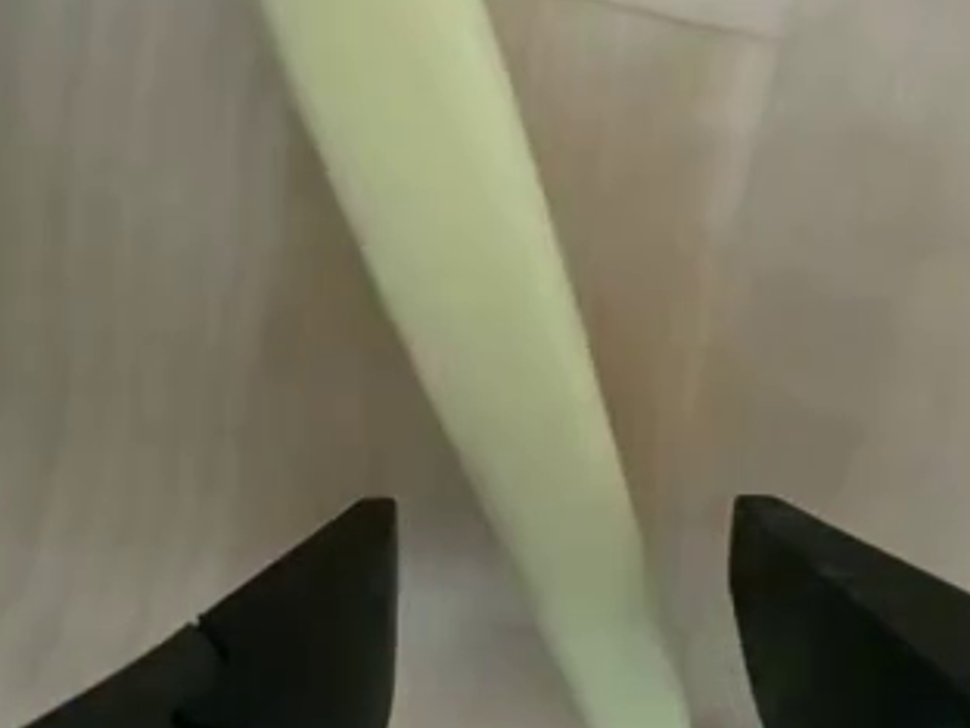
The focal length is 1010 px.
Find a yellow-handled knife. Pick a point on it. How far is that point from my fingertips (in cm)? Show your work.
Where the fingertips would meet: at (562, 534), depth ~ 10.9 cm
Yellow-handled knife: at (433, 266), depth ~ 10.3 cm
Forward = object depth - fingertip depth = 10.3 - 10.9 = -0.6 cm
Right of the fingertips ~ -1.4 cm
Down from the fingertips ~ -2.8 cm
Distance = sqrt(forward**2 + right**2 + down**2) = sqrt((-0.6)**2 + (-1.4)**2 + (-2.8)**2) = 3.2 cm
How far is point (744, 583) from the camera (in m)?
0.100
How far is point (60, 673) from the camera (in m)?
0.114
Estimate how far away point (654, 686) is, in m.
0.117
